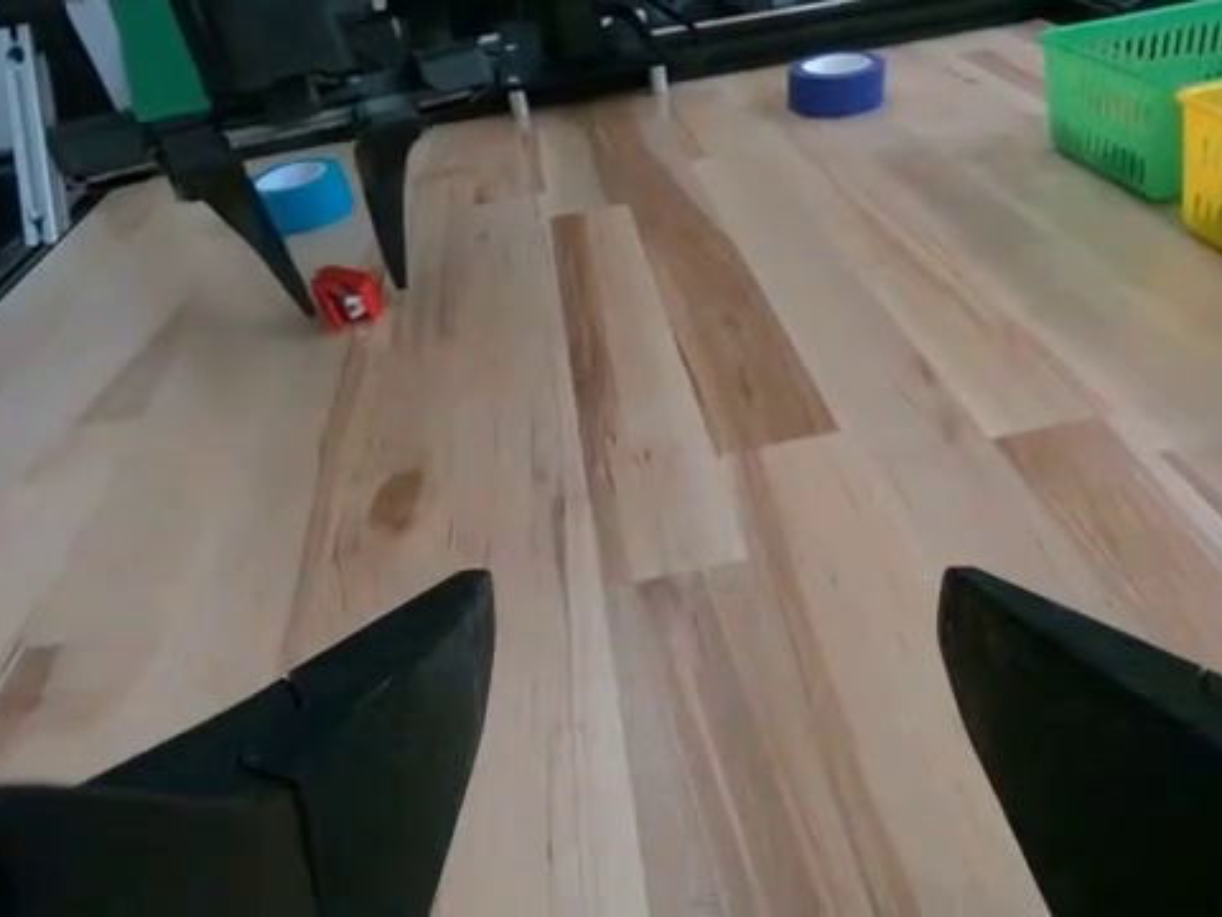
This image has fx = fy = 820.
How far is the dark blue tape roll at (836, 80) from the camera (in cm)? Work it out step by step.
Physical size ≈ 6.2 cm
Edge pixels: (787, 84), (884, 84)
Size in pixels = 884 - 787 = 97 px
Depth = focal length * physical size / size in pixels = 820 * 6.2 / 97 = 52.4 cm
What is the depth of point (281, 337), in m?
0.39
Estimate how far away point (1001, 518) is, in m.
0.24
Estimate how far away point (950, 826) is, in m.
0.17
